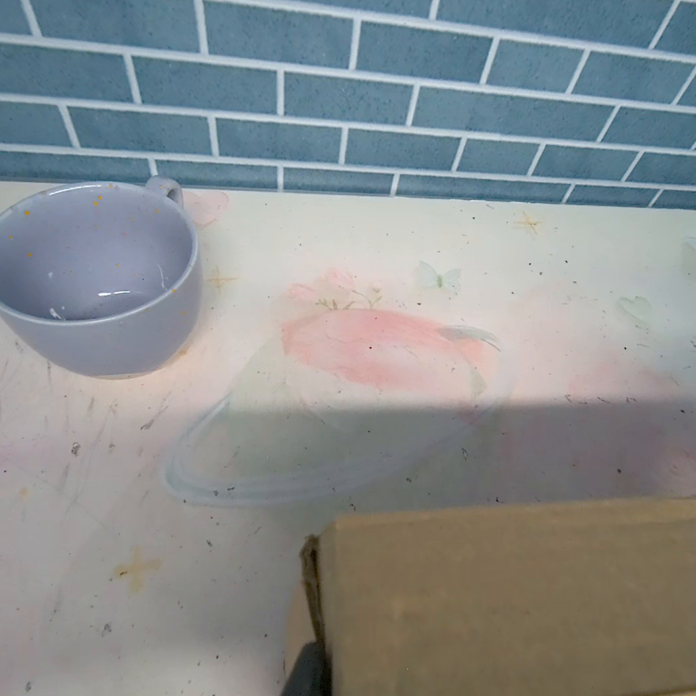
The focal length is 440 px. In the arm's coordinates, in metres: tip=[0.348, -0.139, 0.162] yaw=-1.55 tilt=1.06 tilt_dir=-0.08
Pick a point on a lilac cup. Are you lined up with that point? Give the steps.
Lilac cup: at (91, 278)
Where the gripper would land if lowered vertically: (307, 682)
Error right in the picture ≈ -0.177 m
Error up in the picture ≈ 0.241 m
Picture right, in the arm's axes = (cos(yaw), sin(yaw)) = (cos(-1.55), sin(-1.55)) = (0.021, -1.000)
Picture up, in the arm's axes = (-sin(yaw), cos(yaw)) = (1.000, 0.021)
Move = error right × picture right + error up × picture up = -0.177 × (0.021, -1.000) + 0.241 × (1.000, 0.021) = (0.237, 0.182) m
New position = tip + move = (0.348, -0.139) + (0.237, 0.182) = (0.585, 0.043) m
Distance to move = √(0.237² + 0.182²) = 0.299 m
Lined up (within 0.02 m)? 0.299 ≥ 0.02, so no
